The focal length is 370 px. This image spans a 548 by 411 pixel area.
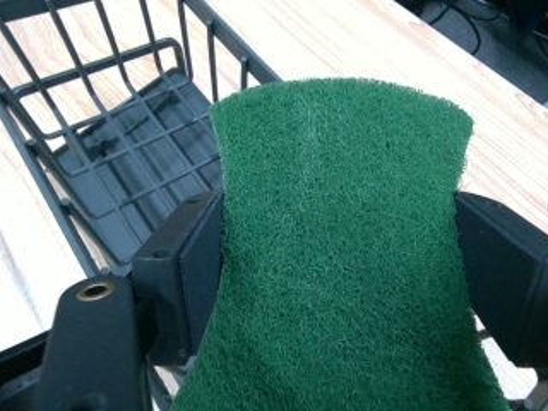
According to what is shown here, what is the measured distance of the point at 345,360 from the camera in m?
0.078

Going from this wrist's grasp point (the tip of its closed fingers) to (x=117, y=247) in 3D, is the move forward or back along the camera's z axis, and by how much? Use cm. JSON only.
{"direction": "forward", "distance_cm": 9.0}

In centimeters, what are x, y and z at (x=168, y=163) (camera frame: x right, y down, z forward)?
(-5.8, -2.3, 21.2)

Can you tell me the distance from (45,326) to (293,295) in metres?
0.167

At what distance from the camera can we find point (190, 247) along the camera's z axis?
7.5 centimetres

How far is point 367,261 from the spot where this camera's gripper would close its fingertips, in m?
0.029

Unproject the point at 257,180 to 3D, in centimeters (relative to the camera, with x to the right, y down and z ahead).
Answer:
(-0.4, -0.6, 9.2)

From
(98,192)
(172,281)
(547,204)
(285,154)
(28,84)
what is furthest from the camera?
(547,204)

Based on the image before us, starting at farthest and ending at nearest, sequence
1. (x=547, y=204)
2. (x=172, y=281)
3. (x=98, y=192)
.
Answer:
(x=547, y=204)
(x=98, y=192)
(x=172, y=281)

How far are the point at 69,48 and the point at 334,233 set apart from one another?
171 millimetres

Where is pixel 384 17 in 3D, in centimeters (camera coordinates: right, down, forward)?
(10.7, -18.1, 34.8)

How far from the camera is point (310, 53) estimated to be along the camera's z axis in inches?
12.31

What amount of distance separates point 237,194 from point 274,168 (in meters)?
0.011

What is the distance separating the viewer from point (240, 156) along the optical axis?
0.095 meters

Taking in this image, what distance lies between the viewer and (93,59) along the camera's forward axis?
0.289 meters

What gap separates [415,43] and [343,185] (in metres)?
0.306

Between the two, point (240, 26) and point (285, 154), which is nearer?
point (285, 154)

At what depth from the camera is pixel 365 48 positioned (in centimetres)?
32.2

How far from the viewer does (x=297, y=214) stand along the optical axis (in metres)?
0.087

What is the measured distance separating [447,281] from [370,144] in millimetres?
37

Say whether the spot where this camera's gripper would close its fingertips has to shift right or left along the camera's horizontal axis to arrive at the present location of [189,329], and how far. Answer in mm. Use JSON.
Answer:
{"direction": "left", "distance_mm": 36}

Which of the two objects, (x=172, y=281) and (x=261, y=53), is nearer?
(x=172, y=281)

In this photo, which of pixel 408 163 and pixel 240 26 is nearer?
pixel 408 163

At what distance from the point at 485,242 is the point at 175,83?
0.647 feet

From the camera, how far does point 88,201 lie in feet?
0.693

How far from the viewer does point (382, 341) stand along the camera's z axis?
79 millimetres

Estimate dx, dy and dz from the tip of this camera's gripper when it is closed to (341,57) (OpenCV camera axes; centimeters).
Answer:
(3.9, -13.3, 20.2)
